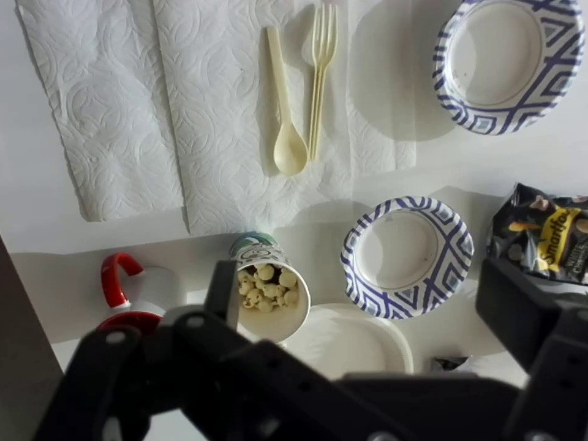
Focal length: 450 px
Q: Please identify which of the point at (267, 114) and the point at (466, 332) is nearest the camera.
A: The point at (267, 114).
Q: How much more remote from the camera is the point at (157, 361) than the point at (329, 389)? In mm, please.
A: Roughly 25 millimetres.
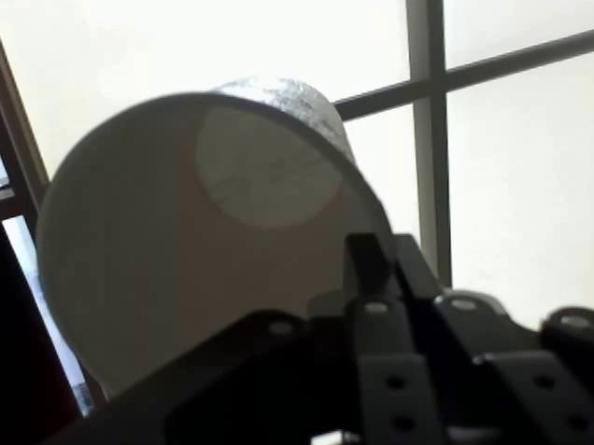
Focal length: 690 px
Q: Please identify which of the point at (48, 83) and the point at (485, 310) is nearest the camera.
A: The point at (485, 310).
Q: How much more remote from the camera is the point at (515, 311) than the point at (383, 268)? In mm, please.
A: Roughly 2013 millimetres.
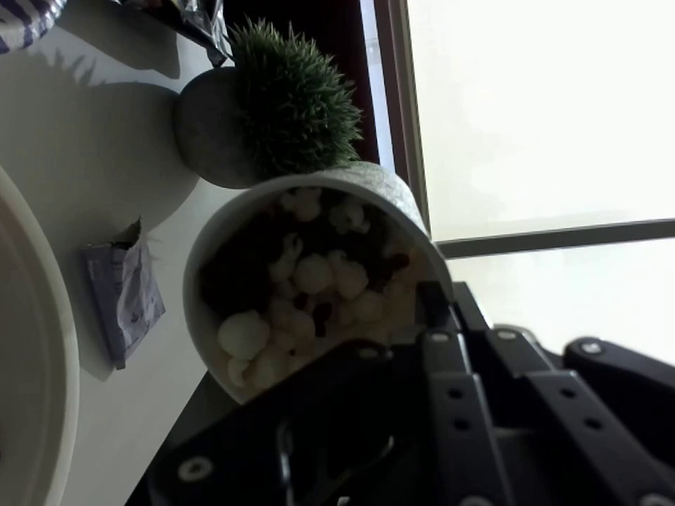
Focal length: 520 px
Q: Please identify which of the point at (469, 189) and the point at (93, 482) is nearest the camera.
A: The point at (93, 482).
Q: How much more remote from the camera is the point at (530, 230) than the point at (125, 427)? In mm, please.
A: Roughly 1082 millimetres.
